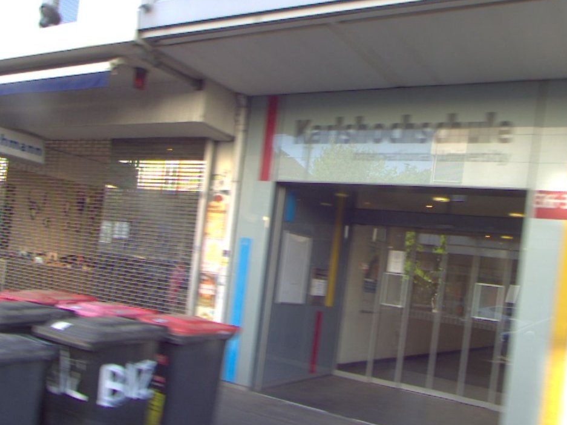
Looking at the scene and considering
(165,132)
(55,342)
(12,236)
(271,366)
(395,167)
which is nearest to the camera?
(55,342)

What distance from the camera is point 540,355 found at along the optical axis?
5262mm

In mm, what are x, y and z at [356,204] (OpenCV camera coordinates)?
(1088, -114, 8894)

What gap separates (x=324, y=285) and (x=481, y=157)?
119 inches

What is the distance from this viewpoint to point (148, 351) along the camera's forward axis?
3751mm

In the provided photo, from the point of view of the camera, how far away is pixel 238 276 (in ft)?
23.4

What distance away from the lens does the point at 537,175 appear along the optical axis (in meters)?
5.55

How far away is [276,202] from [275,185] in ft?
0.61

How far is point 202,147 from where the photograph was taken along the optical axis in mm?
7727

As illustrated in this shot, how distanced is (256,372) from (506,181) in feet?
11.3

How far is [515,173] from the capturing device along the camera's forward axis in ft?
18.5

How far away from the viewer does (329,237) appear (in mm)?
8204

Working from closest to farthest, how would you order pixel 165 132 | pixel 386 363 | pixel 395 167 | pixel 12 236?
pixel 395 167 → pixel 165 132 → pixel 12 236 → pixel 386 363

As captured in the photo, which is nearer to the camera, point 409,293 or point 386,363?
point 409,293

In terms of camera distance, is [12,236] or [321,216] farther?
[12,236]

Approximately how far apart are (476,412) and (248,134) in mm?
4336

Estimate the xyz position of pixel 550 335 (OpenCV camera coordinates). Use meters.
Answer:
(2.42, 1.07, 5.26)

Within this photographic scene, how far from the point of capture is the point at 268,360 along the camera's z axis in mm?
7191

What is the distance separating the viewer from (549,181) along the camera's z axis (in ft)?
17.9

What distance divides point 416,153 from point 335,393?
3051mm

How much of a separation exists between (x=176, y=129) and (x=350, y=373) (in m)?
4.06

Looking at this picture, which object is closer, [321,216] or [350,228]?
[321,216]

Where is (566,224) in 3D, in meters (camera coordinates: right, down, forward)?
(2.54, 0.11, 5.35)
